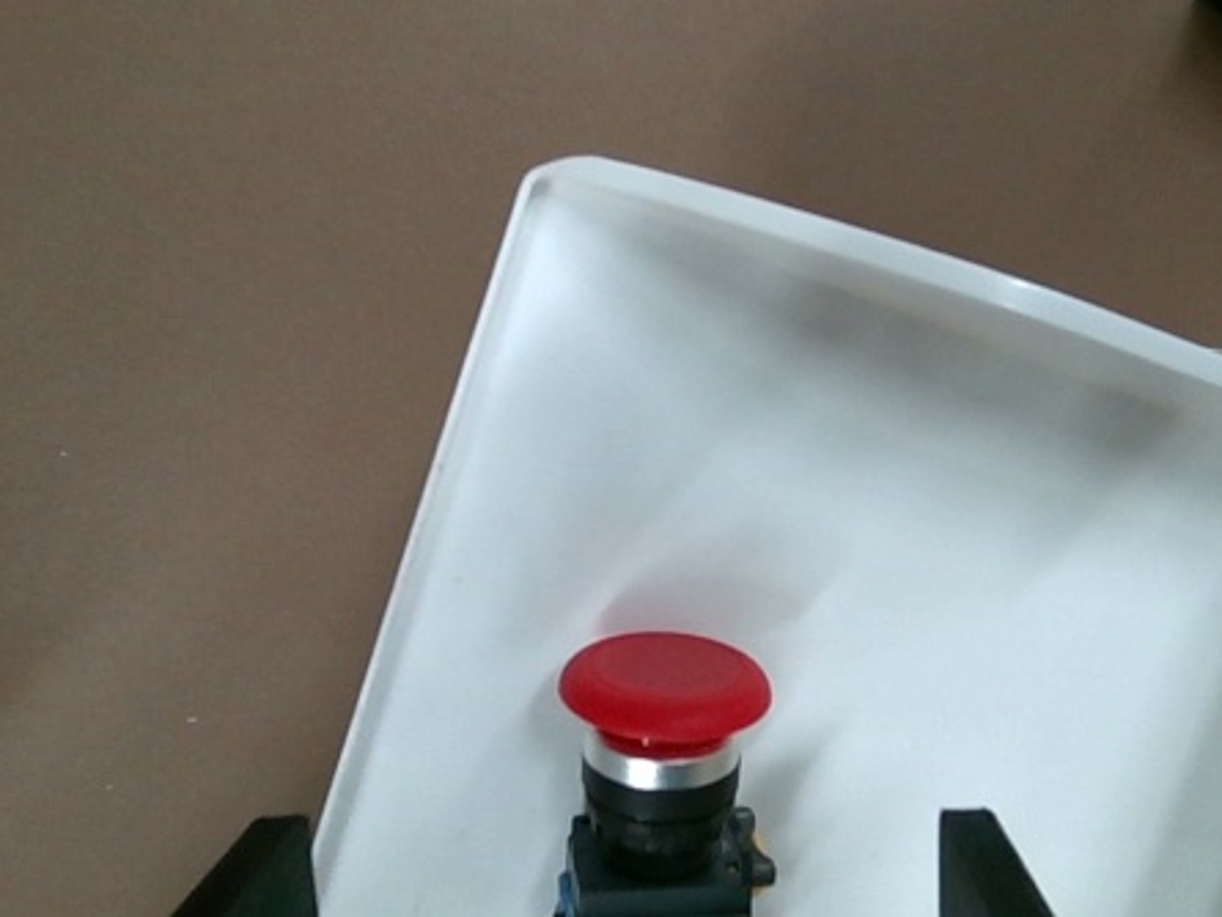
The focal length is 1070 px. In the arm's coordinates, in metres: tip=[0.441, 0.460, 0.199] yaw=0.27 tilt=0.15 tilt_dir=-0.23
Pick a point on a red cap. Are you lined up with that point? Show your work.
Red cap: at (668, 693)
Going straight down, the gripper lands at: (615, 764)
Gap right in the picture ≈ 0.010 m
Gap up in the picture ≈ 0.011 m
Picture right, in the arm's axes = (cos(yaw), sin(yaw)) = (cos(0.27), sin(0.27)) = (0.964, 0.267)
Picture up, in the arm's axes = (-sin(yaw), cos(yaw)) = (-0.267, 0.964)
Move = gap right × picture right + gap up × picture up = 0.010 × (0.964, 0.267) + 0.011 × (-0.267, 0.964) = (0.007, 0.013) m
Goal = tip + move = (0.441, 0.460) + (0.007, 0.013) = (0.448, 0.473) m
Length of the move = √(0.007² + 0.013²) = 0.015 m
Lined up (within 0.02 m)? 0.015 < 0.02, so yes
